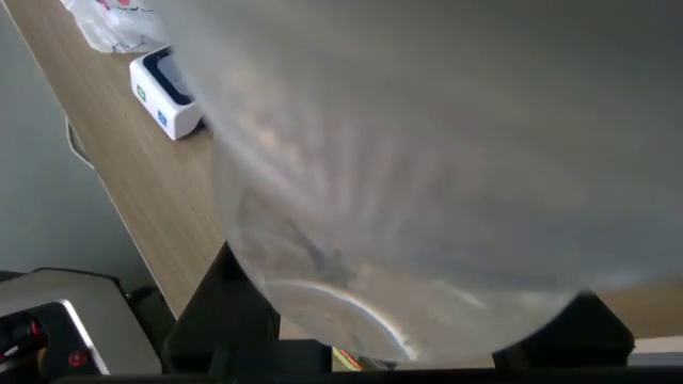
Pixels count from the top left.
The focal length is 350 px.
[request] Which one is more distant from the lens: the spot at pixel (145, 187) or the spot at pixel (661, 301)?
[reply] The spot at pixel (145, 187) is farther.
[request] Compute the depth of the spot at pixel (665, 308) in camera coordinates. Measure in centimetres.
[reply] The depth is 33.1 cm.
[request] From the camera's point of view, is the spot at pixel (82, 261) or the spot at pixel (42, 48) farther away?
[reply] It would be the spot at pixel (82, 261).
